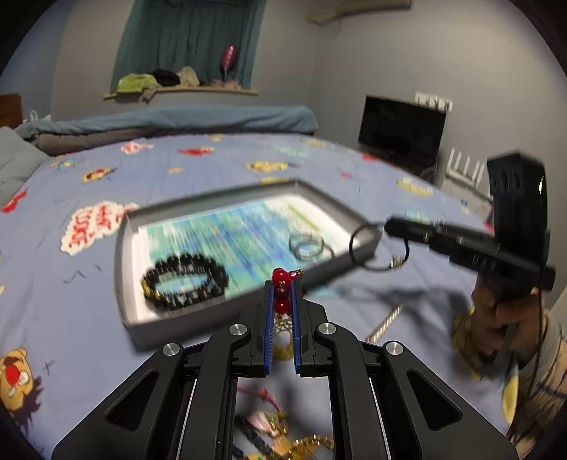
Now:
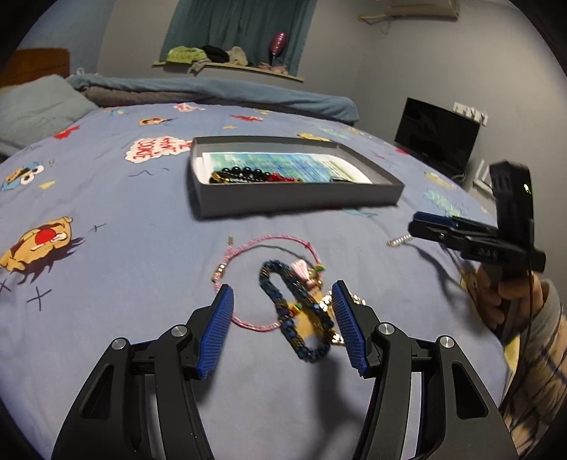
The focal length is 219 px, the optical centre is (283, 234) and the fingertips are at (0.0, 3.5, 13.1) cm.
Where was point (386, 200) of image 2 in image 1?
[361, 256]
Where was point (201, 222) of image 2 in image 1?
[140, 354]
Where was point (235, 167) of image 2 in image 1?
[171, 255]
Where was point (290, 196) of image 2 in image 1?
[236, 307]
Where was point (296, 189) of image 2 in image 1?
[242, 301]
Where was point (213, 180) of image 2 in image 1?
[143, 294]
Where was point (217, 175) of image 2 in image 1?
[147, 283]
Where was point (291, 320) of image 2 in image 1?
out of view
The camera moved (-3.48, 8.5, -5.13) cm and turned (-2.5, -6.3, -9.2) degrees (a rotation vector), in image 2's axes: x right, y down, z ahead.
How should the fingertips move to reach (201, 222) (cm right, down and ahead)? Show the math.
Match in image 1: (140, 354)
Lens distortion: too large to triangulate
Estimated depth ~ 19.3 cm
Right of the camera ~ -7.7 cm
Down from the camera ~ -1.1 cm
From the fingertips = (right, down, depth) - fingertips = (-7.7, -1.1, 19.3) - (0.0, 3.5, 13.1) = (-7.7, -4.6, 6.2) cm
Between the fingers? no
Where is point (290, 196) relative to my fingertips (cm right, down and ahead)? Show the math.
Match in image 1: (236, 307)
Lens distortion: small
Without the rotation = (236, 307) rotated by (2.5, 6.3, 9.2) degrees = (251, 289)
Parallax in y = 289 - 196 = 93 px
Pixels from centre = 289 - 234 = 55 px
Depth = (focal length * move down - pixels from centre * move ahead) / parallax = (219 * 8.5 - 55 * (-5.13)) / 93 = (1861.5 - (-282.15)) / 93 = 2143.65 / 93 = 23.1 cm
Right of the camera = (x - centre x) * depth / focal length = (290 - 283) * 23.1 / 219 = 0.7 cm
Down from the camera = (y - centre y) * depth / focal length = (196 - 234) * 23.1 / 219 = -4.0 cm
From the fingertips = (right, down, depth) - fingertips = (0.7, -4.0, 23.1) - (0.0, 3.5, 13.1) = (0.7, -7.5, 10.0) cm
Between the fingers? no
